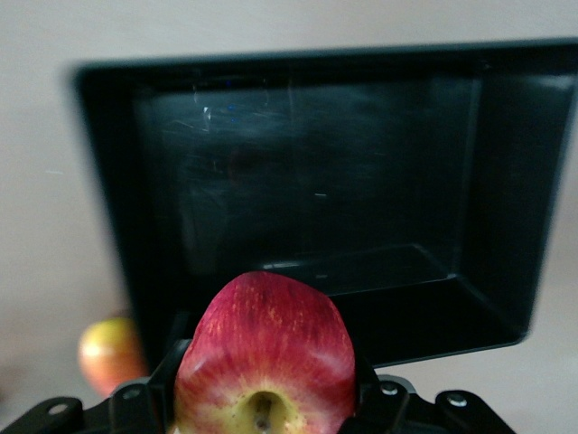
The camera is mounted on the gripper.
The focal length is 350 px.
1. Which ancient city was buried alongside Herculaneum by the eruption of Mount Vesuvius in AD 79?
Pompeii
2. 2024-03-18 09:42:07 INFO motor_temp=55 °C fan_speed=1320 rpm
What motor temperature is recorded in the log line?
55 °C
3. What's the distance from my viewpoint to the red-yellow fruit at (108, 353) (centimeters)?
30.6
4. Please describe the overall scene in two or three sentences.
A black gripper is positioned around a red and yellow apple in the foreground. Behind it is a black rectangular bin on a pale surface, and another red and yellow fruit lies to the left.
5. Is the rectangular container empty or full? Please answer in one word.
Empty
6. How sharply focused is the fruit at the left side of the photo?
It is blurry.
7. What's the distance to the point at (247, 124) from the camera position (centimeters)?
30.2
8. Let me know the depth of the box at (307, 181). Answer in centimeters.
32.7
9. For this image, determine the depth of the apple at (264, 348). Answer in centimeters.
11.4
